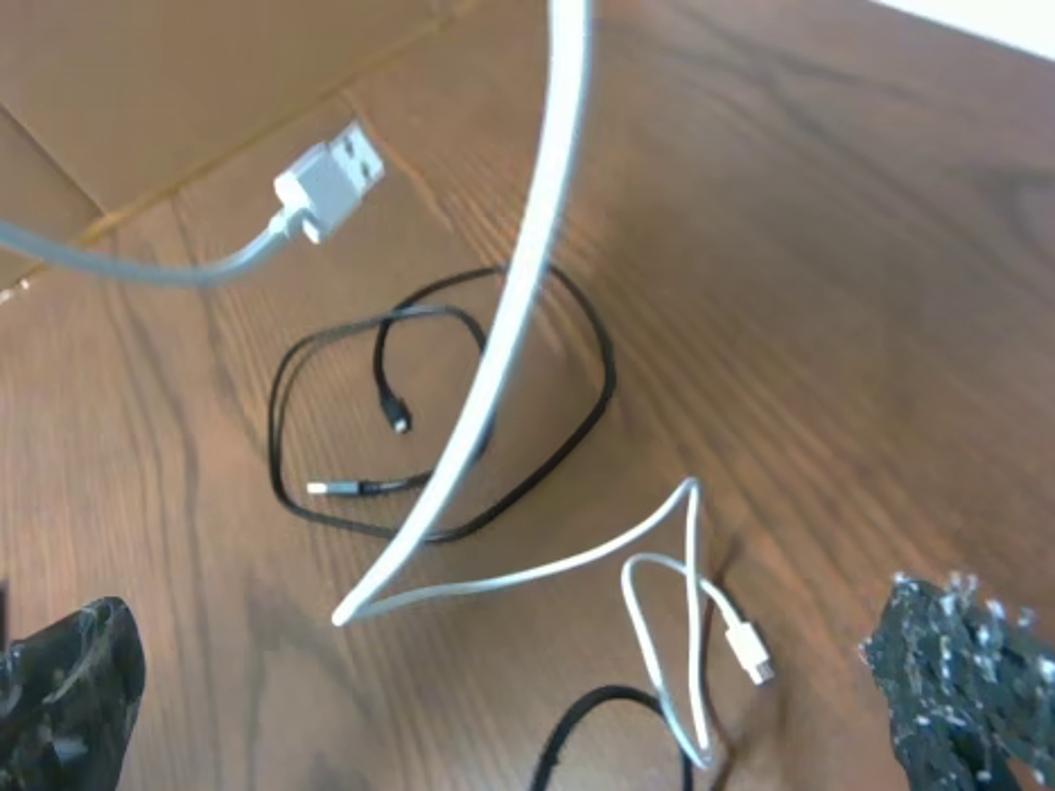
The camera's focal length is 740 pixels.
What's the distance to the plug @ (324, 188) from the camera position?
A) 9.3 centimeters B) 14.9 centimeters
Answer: B)
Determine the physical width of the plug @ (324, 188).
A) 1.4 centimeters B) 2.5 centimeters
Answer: A)
